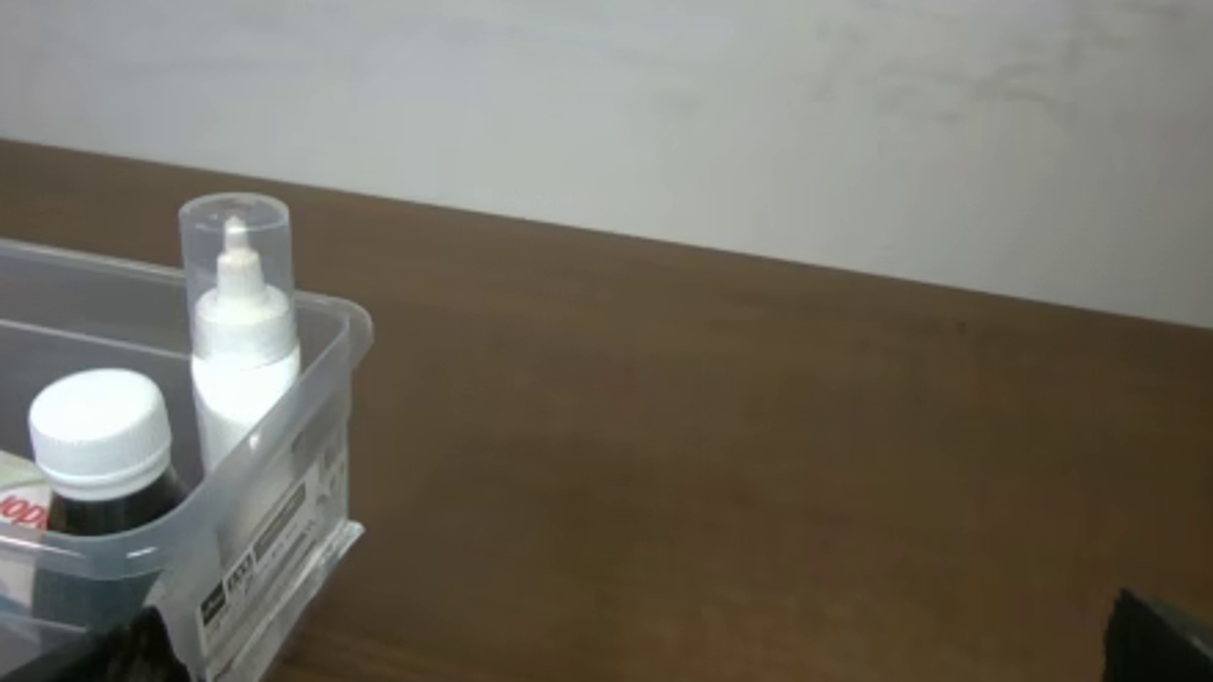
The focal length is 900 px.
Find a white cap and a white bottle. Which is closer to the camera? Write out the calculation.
White cap: at (97, 416), depth: about 22.2 cm
White bottle: at (243, 317), depth: about 26.6 cm
Depths: 22.2 < 26.6
Closer: white cap
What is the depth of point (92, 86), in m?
0.675
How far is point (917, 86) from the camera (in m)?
0.565
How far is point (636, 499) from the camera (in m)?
0.386
